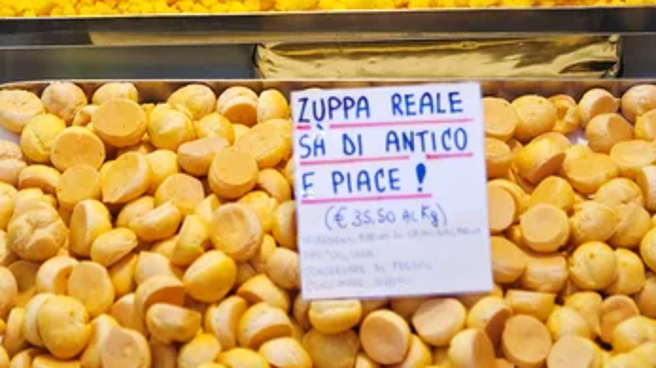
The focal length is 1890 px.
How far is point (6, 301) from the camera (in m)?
1.166
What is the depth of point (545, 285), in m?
1.163
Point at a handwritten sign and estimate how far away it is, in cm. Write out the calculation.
Location: (392, 191)
Opposite edges: (384, 87), (399, 295)
Size in pixels = √((399 - 384)² + (295 - 87)²) = 209 px
Physical size ≈ 12.2 cm
Depth = focal length · physical size / size in pixels = 1890 · 12.2 / 209 = 110.3 cm
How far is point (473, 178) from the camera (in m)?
1.104
